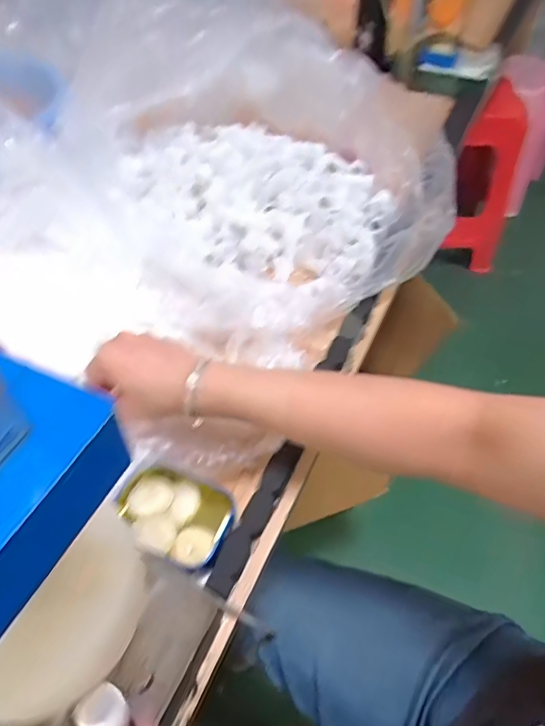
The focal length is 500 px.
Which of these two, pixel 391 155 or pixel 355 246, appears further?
pixel 391 155

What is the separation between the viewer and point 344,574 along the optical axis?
55.4 centimetres

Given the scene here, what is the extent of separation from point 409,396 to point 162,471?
21.8 centimetres

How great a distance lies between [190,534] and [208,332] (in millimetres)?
208

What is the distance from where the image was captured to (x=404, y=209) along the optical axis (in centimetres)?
65.1

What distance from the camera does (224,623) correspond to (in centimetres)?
36.7

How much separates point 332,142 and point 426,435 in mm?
598

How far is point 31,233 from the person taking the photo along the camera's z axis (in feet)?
1.868

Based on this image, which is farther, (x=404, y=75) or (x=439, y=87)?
(x=404, y=75)

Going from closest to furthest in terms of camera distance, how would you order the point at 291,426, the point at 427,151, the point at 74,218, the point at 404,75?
the point at 291,426, the point at 74,218, the point at 427,151, the point at 404,75

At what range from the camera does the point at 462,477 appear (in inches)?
14.16

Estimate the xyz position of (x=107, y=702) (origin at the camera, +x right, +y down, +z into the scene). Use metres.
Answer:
(-0.080, 0.164, 0.242)

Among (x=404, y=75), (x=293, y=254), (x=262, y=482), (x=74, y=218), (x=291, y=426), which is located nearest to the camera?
(x=291, y=426)

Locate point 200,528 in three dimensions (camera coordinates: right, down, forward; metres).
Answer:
(-0.059, 0.135, 0.408)

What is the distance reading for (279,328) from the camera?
49.7 centimetres

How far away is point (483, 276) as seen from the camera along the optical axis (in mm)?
1706

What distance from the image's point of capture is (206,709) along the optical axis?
2.953 feet

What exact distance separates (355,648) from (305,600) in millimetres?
65

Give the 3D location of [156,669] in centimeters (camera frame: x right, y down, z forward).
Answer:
(-7.3, 19.4, 31.7)

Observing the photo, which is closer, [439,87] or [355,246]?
[355,246]

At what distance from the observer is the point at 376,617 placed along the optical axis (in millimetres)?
504

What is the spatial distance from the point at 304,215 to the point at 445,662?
51.7 centimetres

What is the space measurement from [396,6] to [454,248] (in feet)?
2.371
